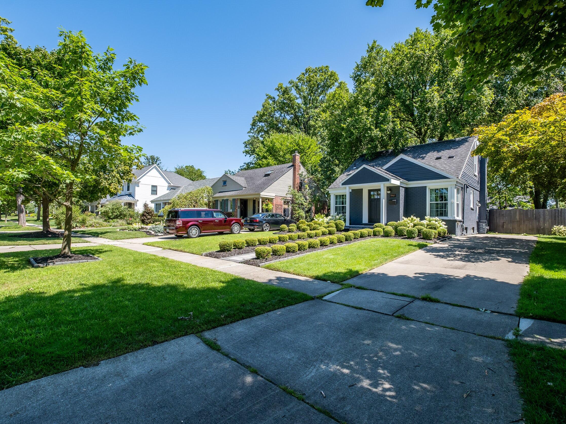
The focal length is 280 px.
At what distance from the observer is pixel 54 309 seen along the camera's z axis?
14.1ft

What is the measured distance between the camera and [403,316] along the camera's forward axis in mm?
4556

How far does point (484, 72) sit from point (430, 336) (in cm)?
448

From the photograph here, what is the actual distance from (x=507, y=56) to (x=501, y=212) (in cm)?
2148

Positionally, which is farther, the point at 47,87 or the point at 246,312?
the point at 47,87

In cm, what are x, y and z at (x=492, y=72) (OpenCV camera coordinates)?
(366, -246, 505)

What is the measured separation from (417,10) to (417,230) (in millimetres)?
11461

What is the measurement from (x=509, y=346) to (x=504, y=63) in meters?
4.40

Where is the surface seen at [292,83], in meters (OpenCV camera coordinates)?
(1.36, -20.32, 43.96)

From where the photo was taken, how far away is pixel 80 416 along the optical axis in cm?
220

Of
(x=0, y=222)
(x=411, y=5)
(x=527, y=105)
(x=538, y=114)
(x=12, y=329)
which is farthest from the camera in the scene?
(x=0, y=222)

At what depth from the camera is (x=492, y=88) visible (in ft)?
79.1

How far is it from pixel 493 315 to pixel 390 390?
3114 mm

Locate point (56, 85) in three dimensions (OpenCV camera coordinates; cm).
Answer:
(-647, -362, 769)

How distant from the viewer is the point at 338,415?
2.32m

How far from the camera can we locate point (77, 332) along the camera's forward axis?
3.55 metres

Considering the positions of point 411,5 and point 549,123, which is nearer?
point 411,5

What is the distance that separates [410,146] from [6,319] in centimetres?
2489

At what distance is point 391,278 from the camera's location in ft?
23.2

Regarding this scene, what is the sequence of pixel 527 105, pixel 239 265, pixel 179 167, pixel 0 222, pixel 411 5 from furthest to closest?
pixel 179 167 > pixel 0 222 > pixel 527 105 > pixel 239 265 > pixel 411 5

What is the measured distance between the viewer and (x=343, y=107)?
25.1 metres

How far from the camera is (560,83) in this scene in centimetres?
2258
